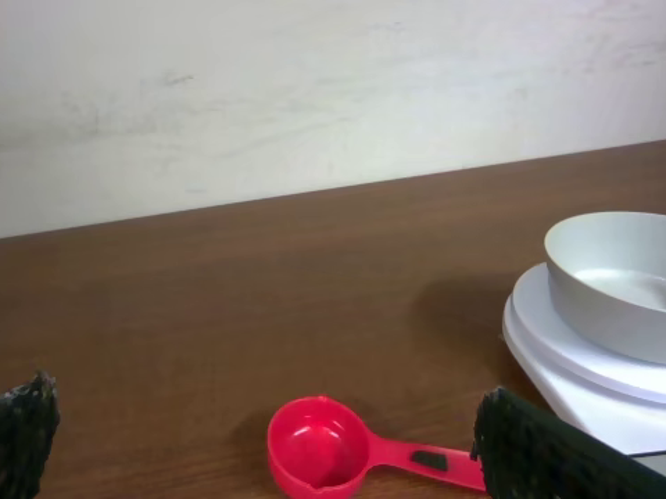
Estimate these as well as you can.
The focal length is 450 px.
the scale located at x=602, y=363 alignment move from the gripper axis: 7.7 inches right / 4.2 inches down.
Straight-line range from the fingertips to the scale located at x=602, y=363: 10.3 inches.
